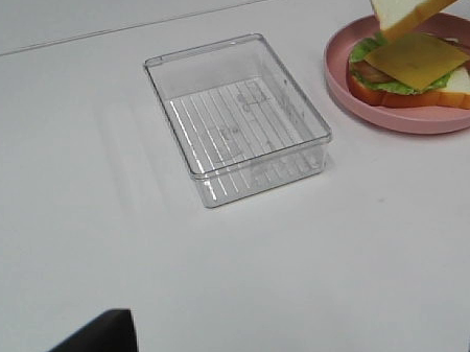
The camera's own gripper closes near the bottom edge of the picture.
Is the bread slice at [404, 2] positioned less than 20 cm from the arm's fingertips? no
